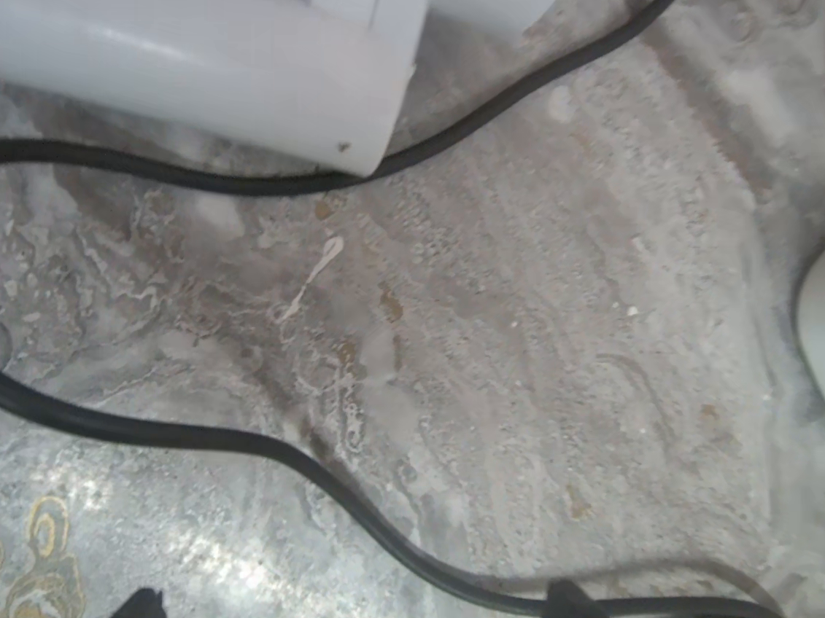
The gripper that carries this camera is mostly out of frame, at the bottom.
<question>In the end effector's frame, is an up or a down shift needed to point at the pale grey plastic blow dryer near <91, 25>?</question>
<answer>up</answer>
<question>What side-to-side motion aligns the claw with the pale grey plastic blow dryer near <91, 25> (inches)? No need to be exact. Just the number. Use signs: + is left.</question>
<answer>2</answer>
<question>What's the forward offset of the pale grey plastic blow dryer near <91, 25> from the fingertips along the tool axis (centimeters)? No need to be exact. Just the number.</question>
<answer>5</answer>
